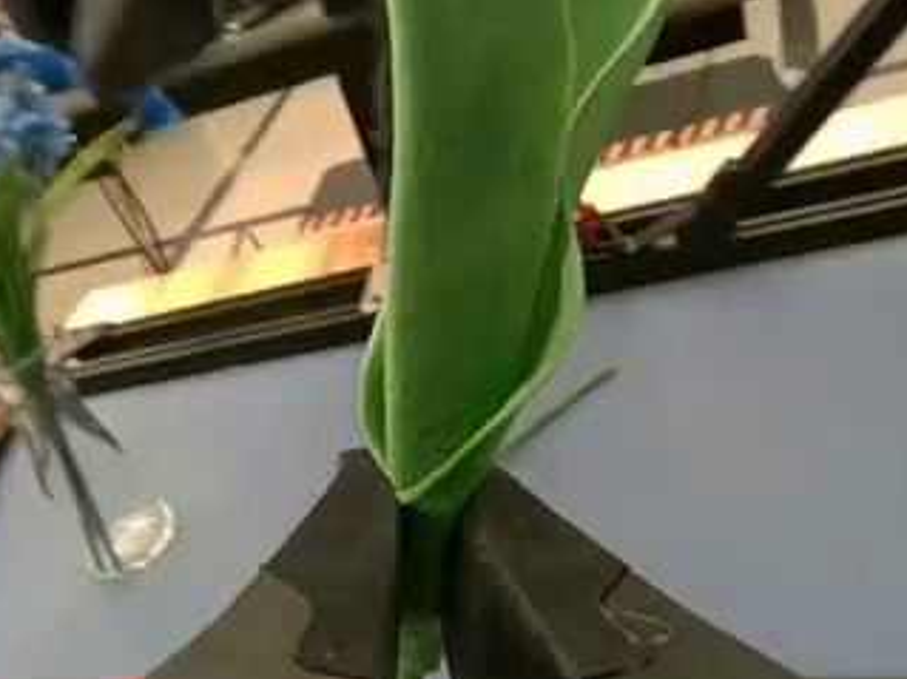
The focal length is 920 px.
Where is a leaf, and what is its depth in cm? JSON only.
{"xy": [481, 78], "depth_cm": 7.7}
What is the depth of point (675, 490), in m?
0.434
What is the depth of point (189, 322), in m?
0.739
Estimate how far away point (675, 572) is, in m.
0.396
